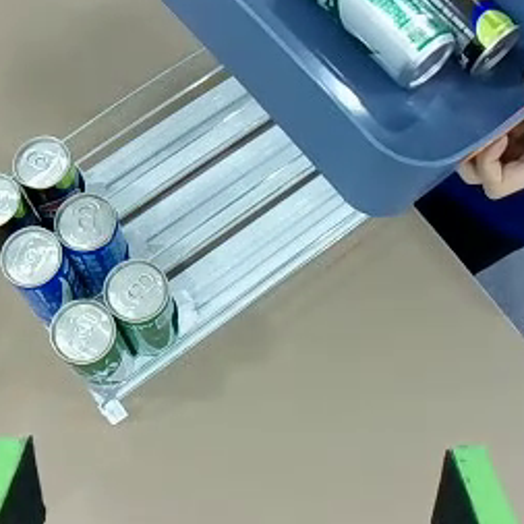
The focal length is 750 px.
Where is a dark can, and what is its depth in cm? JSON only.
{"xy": [88, 224], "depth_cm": 59.7}
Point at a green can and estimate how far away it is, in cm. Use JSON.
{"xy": [137, 295], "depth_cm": 57.8}
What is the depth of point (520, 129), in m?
0.479
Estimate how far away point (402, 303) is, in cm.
72.0
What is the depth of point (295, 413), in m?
0.684
